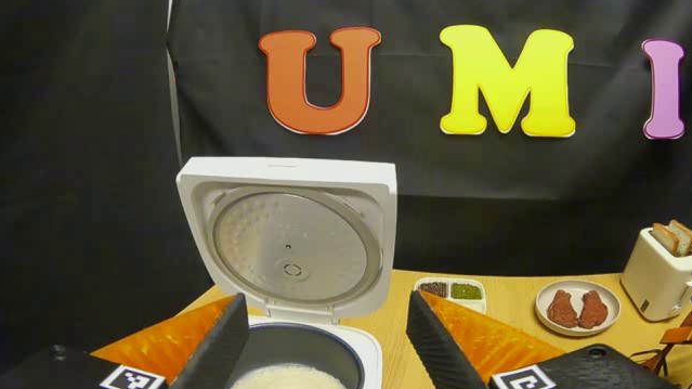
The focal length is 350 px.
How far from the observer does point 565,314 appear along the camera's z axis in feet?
1.740

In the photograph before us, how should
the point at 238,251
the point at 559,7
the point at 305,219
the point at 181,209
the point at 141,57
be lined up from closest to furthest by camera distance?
the point at 305,219 → the point at 238,251 → the point at 559,7 → the point at 141,57 → the point at 181,209

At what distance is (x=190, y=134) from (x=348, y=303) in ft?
2.534

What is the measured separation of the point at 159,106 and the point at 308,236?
0.755m

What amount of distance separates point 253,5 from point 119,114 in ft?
1.595

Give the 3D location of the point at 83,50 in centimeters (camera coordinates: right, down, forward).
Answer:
(-63.1, -36.1, 57.8)

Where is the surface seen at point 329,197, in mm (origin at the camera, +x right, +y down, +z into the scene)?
(-15, 4, 313)

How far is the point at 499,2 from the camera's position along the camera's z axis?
64.7 cm

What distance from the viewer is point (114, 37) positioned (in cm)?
64.5

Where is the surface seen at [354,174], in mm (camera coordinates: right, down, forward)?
(8, -19, 303)

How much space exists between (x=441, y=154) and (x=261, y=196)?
1.896ft

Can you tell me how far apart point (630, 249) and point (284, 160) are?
973 mm

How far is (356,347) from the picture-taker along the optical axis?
383mm

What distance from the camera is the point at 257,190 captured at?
32.1cm

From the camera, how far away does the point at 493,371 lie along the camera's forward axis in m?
0.085

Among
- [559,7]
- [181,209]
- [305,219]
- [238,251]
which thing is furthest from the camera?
[181,209]

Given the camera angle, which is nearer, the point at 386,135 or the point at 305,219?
the point at 305,219

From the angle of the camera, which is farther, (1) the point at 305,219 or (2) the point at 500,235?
(2) the point at 500,235

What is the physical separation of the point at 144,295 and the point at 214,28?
0.892 metres

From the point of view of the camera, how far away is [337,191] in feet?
1.016

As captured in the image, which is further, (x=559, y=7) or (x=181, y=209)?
(x=181, y=209)

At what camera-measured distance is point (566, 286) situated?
61.6 centimetres

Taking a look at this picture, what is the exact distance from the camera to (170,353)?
0.305 ft
